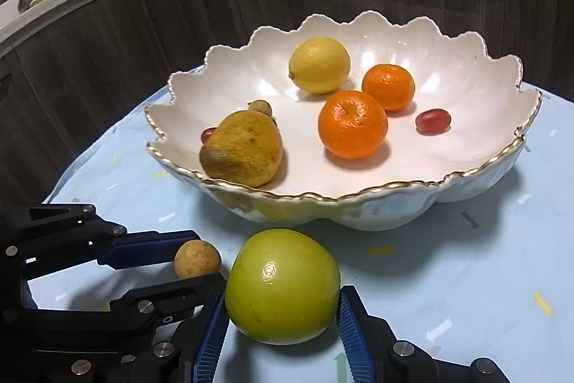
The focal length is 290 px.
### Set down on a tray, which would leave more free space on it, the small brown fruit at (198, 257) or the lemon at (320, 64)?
the small brown fruit

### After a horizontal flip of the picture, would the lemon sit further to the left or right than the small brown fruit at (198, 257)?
left

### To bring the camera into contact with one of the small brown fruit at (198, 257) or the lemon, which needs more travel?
the lemon

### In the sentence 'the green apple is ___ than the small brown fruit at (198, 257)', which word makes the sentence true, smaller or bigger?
bigger

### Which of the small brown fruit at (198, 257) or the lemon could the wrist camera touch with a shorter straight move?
the small brown fruit

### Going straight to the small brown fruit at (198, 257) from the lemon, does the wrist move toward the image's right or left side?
left

